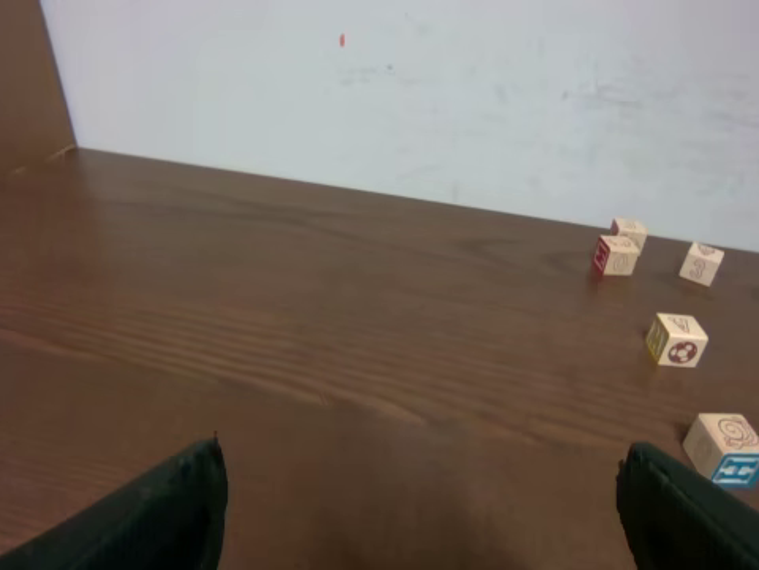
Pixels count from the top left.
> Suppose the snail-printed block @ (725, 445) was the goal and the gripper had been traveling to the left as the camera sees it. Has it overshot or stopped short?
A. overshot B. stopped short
A. overshot
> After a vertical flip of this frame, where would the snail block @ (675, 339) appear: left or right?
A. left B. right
B. right
